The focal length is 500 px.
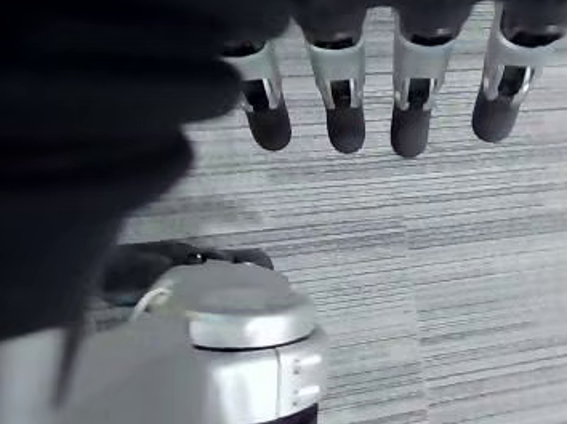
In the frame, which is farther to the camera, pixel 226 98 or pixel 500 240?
pixel 500 240

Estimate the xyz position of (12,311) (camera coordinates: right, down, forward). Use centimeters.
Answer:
(-3.7, 1.4, 7.5)

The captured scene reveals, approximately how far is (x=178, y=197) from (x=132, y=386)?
400 millimetres

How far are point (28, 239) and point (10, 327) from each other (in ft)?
0.060

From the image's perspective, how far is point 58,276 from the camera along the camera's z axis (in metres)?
0.074

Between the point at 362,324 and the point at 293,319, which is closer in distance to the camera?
the point at 293,319

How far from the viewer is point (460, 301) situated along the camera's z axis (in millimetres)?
587

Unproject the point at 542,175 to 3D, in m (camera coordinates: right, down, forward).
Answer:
(0.328, -0.047, 0.611)

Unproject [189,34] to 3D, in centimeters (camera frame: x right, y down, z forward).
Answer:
(-1.1, -2.1, 6.1)

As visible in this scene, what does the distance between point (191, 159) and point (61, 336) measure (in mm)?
37

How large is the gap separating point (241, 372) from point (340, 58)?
0.560 ft

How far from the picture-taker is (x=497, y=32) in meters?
0.125

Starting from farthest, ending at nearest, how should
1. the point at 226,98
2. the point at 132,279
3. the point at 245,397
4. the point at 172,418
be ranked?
the point at 132,279 > the point at 245,397 > the point at 172,418 > the point at 226,98

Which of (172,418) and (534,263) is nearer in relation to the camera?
(172,418)

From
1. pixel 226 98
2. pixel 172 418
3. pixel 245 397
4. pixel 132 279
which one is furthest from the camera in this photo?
pixel 132 279

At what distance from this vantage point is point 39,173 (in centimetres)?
6.2

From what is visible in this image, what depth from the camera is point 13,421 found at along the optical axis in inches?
3.66

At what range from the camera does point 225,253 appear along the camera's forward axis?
576mm

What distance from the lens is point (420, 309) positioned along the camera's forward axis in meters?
0.584

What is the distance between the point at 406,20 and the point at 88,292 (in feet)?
0.271

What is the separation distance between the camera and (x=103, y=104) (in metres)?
0.061

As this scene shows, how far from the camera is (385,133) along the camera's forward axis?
60.3cm

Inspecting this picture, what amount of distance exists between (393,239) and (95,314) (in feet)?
1.111
